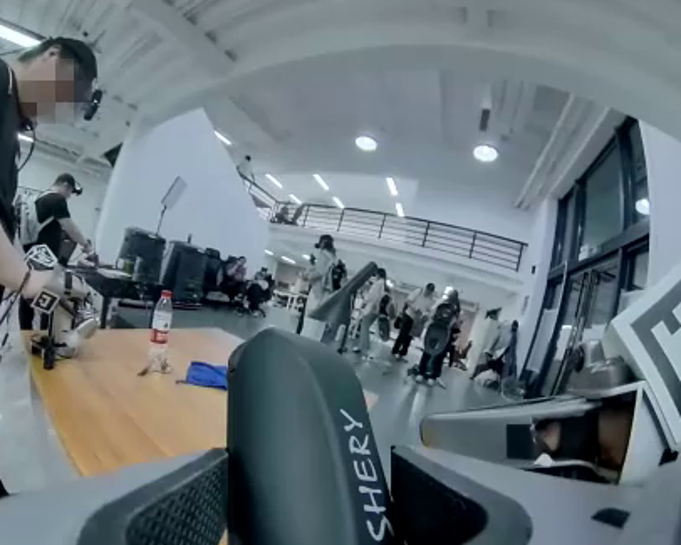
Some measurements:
Distance of the case at column 306, row 524 relative to the surface at column 462, row 280?
[A] 2.0 meters
[B] 3.8 meters
[C] 7.2 meters
[D] 13.8 meters
[C] 7.2 meters
Quick one: the surface at column 492, row 163 or the case at column 306, row 524, which is farther out from the camera?
[A] the surface at column 492, row 163
[B] the case at column 306, row 524
[A] the surface at column 492, row 163
Give me the range from the camera to the surface at column 462, row 280.
[A] 3.7 meters
[B] 6.5 meters
[C] 11.3 meters
[D] 2.2 meters
[B] 6.5 meters
Please tell me the depth of the surface at column 99, row 160 as seen from the camera.
[A] 1.7 meters
[B] 0.4 meters
[C] 0.8 meters
[D] 3.6 meters
[D] 3.6 meters
What depth would a depth sensor at the camera report for the surface at column 431, row 238?
[A] 6.7 meters
[B] 13.4 meters
[A] 6.7 meters
which of the surface at column 359, row 535 and the surface at column 114, row 294 does the camera see from farther away
[A] the surface at column 114, row 294
[B] the surface at column 359, row 535
[A] the surface at column 114, row 294
